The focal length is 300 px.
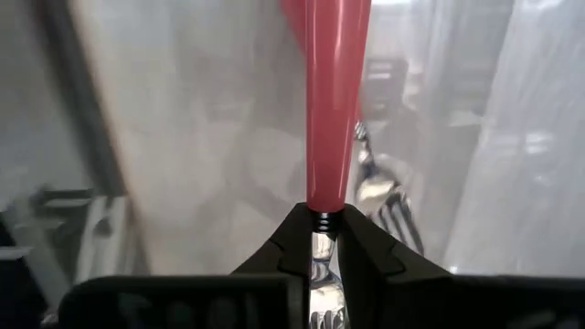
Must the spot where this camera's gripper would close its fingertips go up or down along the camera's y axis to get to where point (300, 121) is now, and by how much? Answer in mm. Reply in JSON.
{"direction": "up", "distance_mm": 41}

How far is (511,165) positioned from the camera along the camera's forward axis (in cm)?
16.1

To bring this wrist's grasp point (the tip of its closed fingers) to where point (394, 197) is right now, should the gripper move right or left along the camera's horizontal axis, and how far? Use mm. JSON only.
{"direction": "right", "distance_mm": 44}

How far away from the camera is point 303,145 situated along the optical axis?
15.4 centimetres

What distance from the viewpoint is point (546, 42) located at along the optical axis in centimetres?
13.4

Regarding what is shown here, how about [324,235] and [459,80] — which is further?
[459,80]

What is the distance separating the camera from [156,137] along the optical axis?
0.15 meters

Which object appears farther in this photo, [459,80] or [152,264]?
[152,264]

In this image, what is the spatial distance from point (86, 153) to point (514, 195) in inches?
9.41

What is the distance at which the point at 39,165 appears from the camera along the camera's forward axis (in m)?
0.16

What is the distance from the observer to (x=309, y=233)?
7.9cm

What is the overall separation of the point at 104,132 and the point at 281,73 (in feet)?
0.31

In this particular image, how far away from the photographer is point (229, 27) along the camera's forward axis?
129mm

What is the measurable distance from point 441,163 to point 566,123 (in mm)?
65

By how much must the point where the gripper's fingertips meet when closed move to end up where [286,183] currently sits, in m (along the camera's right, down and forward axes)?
(-0.017, -0.009, 0.054)

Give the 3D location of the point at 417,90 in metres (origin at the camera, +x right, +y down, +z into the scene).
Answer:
(0.058, -0.037, 0.143)

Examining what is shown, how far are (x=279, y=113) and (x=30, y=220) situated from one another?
16.0 cm

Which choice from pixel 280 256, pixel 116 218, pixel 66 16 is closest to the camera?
pixel 280 256

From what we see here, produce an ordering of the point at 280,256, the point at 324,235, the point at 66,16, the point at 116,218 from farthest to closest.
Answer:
the point at 116,218 > the point at 66,16 > the point at 324,235 > the point at 280,256

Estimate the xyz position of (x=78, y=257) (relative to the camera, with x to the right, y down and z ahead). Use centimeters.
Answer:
(-13.7, 5.7, 18.0)

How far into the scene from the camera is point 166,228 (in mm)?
174

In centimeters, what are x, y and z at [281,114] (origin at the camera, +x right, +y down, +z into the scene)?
(-0.8, -2.6, 14.7)

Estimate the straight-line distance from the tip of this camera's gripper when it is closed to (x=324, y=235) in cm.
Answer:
1.6

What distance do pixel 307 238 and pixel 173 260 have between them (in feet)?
0.46

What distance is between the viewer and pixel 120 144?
152 millimetres

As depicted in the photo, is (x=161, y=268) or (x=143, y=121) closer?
(x=143, y=121)

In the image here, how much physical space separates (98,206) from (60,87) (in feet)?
0.22
